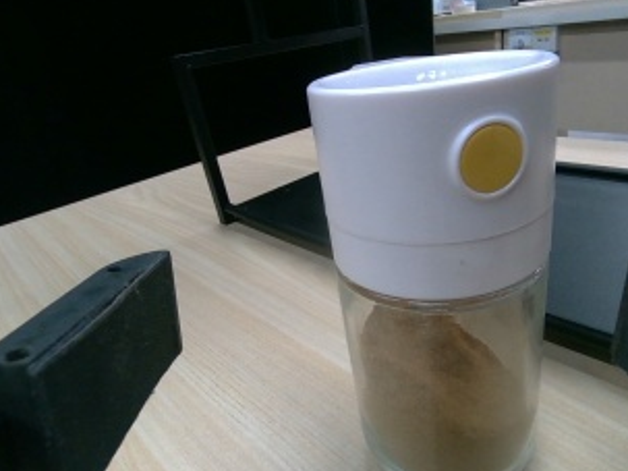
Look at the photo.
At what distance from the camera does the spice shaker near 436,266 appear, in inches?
4.2 in

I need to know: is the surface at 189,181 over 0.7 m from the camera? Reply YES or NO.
NO

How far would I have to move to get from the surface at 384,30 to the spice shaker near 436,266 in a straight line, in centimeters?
156.9 cm

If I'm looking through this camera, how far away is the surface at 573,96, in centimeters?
149.0 cm

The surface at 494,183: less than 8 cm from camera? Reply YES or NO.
NO

